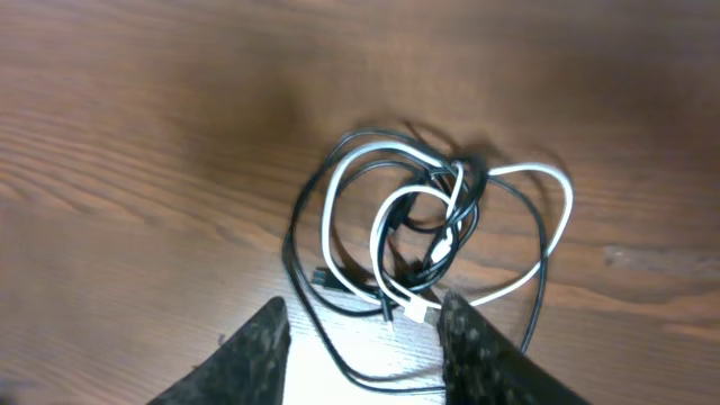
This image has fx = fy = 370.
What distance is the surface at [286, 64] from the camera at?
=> 32.1 cm
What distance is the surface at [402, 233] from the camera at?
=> 29.0 cm
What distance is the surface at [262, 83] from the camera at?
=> 32.6 cm
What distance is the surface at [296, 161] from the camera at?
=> 31.4 cm
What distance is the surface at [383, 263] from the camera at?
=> 29.2 cm
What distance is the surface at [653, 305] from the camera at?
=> 24.6 cm
